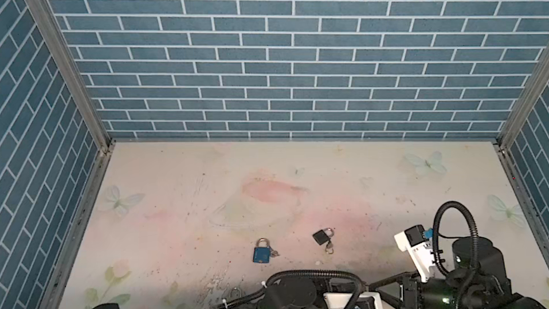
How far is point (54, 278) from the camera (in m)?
1.01
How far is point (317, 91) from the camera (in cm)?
113.5
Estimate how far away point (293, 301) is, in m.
0.60
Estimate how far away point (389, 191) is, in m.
1.13
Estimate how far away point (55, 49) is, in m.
1.00
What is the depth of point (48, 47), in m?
0.99
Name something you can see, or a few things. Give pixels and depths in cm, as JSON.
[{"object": "blue padlock", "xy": [261, 253], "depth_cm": 99.3}, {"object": "black padlock", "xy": [321, 237], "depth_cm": 102.6}]
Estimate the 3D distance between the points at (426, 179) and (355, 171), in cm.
19.6
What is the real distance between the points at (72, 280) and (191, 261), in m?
0.27
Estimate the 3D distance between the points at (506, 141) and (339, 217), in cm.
58.9
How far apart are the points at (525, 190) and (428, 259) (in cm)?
66.2
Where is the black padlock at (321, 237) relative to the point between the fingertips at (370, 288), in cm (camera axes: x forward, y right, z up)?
26.9, -6.7, 5.4
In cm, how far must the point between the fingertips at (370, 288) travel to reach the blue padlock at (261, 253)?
31.7
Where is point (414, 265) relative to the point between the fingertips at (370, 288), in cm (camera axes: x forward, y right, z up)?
-6.3, 6.0, 5.3
